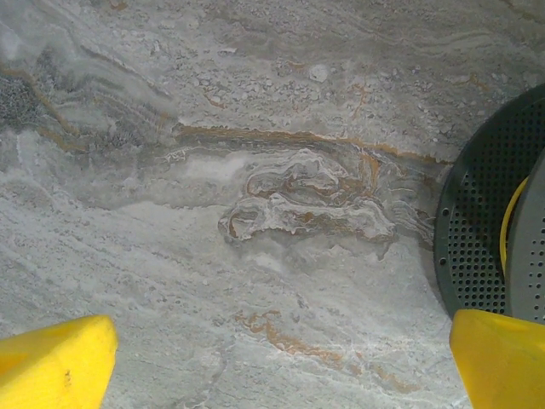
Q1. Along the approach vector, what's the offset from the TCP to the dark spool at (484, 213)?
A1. 11.0 cm along the approach axis.

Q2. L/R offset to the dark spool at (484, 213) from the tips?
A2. Roughly 12.3 cm to the right.

